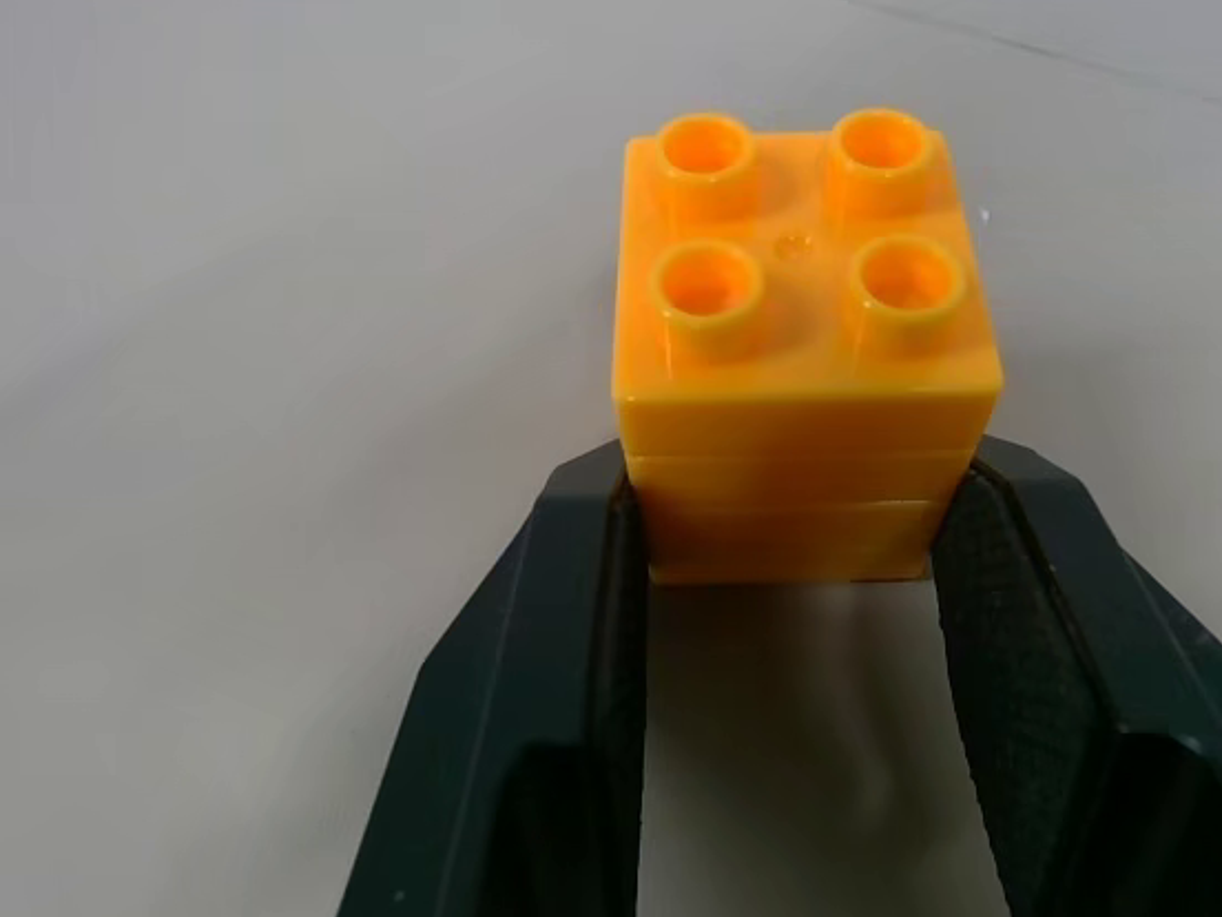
I'm wondering whether the orange cube is less wide than 0.5 in.

No.

What's the depth to the orange cube? Use inches.

2.9 in.

longest dimension the orange cube
Use inches.

1.8 in.

